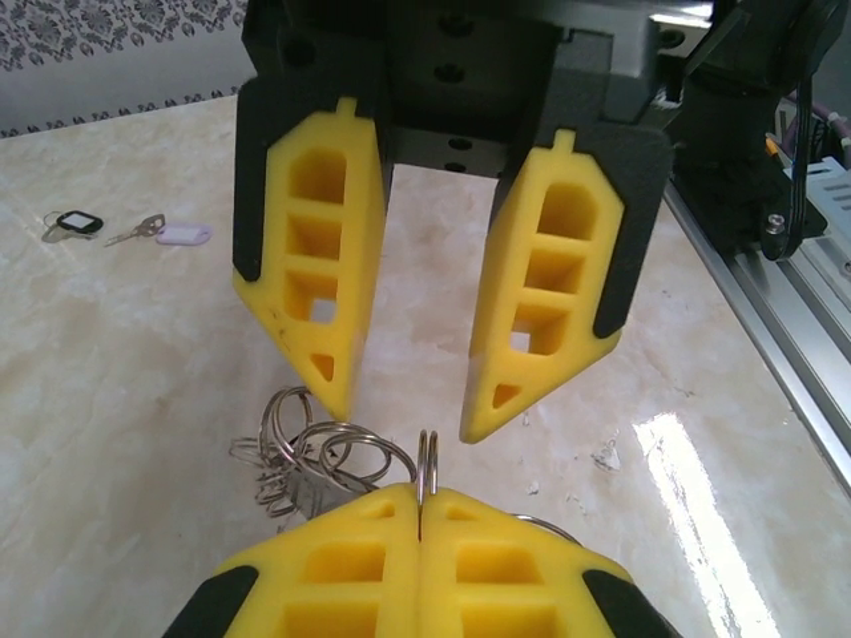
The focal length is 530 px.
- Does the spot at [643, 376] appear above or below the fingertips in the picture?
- above
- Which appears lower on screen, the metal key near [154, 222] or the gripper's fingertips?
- the gripper's fingertips
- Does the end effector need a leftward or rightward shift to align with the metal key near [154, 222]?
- left
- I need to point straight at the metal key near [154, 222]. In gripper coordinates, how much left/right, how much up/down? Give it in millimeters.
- left by 227 millimeters, down by 46 millimeters
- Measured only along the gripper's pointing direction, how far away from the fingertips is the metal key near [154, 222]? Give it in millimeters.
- 366 millimeters
